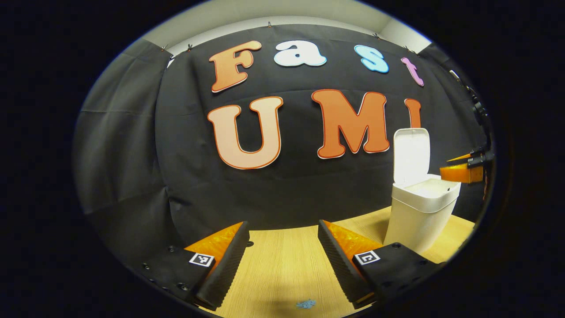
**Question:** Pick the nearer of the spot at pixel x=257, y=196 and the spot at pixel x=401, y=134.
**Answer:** the spot at pixel x=401, y=134

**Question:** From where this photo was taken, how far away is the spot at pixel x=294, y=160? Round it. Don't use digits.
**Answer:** twenty inches

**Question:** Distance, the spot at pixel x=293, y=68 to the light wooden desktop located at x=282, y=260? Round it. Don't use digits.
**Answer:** thirty-one inches

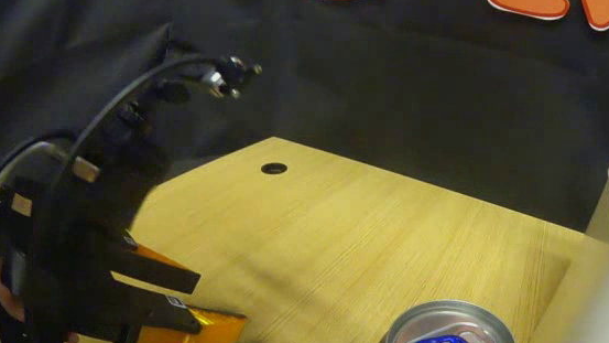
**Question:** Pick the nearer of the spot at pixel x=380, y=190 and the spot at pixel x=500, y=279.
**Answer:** the spot at pixel x=500, y=279

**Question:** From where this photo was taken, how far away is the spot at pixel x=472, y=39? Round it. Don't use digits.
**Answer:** seventeen inches

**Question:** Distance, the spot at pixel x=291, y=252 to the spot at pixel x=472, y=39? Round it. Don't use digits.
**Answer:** seventeen inches

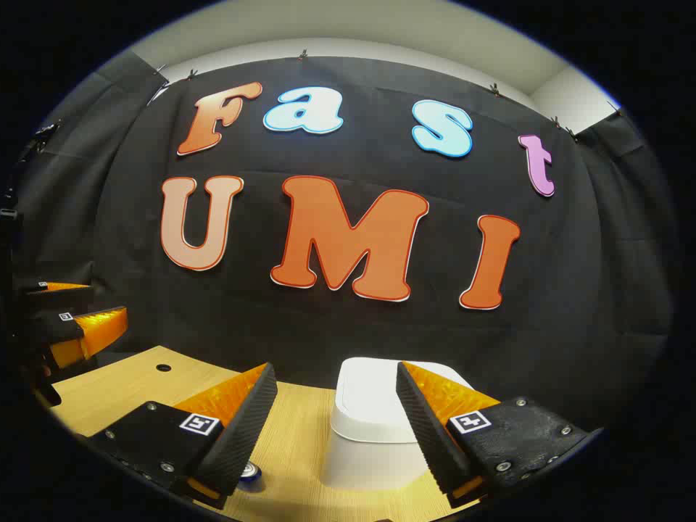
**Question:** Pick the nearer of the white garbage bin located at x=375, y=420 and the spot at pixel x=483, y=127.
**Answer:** the white garbage bin located at x=375, y=420

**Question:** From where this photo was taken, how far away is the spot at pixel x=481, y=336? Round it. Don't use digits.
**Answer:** twenty-three inches

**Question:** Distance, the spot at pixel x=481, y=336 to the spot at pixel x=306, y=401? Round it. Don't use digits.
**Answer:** twenty-two inches

